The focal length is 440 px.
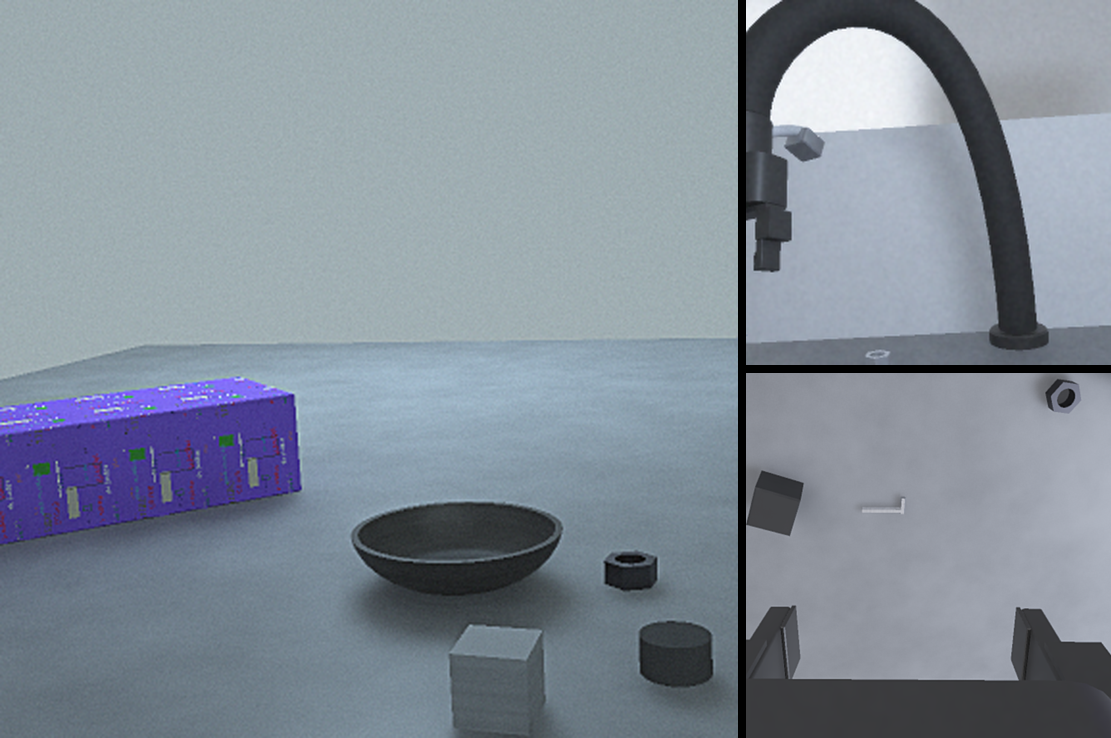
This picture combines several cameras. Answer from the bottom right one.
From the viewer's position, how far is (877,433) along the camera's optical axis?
29.6cm

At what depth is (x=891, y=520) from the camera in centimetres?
33.5

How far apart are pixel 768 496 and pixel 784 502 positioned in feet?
0.036

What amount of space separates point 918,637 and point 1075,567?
15.5 centimetres

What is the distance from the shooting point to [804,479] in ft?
1.002

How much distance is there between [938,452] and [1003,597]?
0.154 m

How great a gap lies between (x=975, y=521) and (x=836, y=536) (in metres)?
0.110

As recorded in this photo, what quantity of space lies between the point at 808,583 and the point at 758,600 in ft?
0.148

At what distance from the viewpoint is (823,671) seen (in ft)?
1.360

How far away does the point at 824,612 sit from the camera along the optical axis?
37.5 cm

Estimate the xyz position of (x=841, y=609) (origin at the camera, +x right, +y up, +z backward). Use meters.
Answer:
(-0.075, -0.047, -0.376)

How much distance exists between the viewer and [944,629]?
409 mm

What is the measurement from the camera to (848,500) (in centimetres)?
32.0

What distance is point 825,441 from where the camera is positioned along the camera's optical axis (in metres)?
0.293

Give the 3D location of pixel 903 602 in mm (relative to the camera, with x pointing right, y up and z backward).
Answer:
(-22, -41, -383)

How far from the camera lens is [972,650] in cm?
43.0

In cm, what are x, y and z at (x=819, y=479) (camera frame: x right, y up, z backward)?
(-7.7, 5.4, -30.7)
